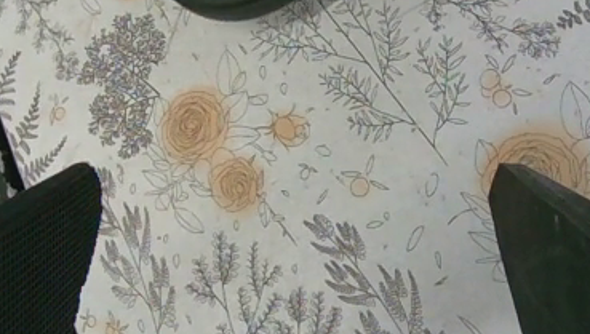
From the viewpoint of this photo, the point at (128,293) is 36.2 centimeters away.
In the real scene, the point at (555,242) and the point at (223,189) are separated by 24.9 centimeters, point to point.
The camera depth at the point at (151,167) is 37.1 centimeters.
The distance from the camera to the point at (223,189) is 35.3 centimeters.
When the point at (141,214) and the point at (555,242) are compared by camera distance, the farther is the point at (141,214).
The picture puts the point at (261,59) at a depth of 35.7 centimeters.
